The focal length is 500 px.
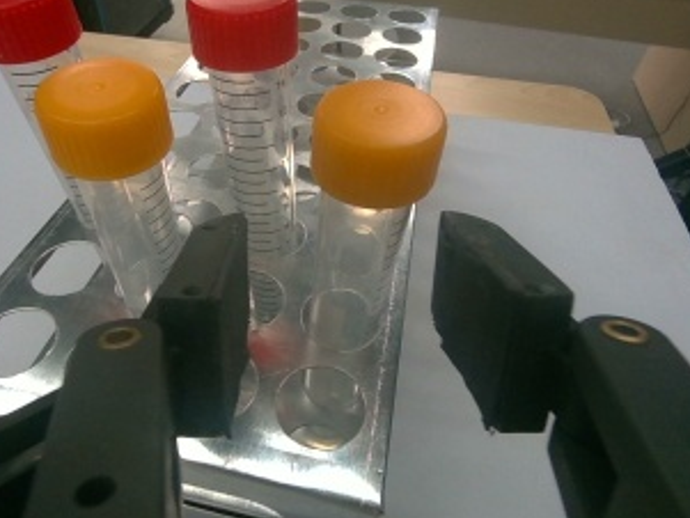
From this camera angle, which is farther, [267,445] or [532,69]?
[532,69]

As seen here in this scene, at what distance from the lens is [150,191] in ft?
0.29

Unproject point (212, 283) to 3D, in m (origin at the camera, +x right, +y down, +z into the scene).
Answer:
(-0.020, 0.004, 0.075)

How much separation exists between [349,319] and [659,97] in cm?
199.5

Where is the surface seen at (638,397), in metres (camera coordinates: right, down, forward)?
(0.034, 0.016, 0.061)

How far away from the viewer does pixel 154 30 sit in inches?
69.41

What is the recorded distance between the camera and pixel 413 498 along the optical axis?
0.16 meters

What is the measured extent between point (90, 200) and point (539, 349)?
0.264ft

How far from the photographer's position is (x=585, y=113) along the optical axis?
386 mm

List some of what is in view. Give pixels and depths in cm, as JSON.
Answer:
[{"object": "orange-capped tube", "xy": [365, 214], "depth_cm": 7.5}]

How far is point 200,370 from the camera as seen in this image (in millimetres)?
75

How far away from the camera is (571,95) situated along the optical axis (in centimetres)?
40.6

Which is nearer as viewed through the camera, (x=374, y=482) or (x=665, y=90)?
(x=374, y=482)

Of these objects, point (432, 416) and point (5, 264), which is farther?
point (5, 264)

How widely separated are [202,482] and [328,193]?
66 mm

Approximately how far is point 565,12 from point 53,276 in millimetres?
1473

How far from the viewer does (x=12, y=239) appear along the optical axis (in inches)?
8.81

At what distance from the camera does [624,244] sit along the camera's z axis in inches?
10.29
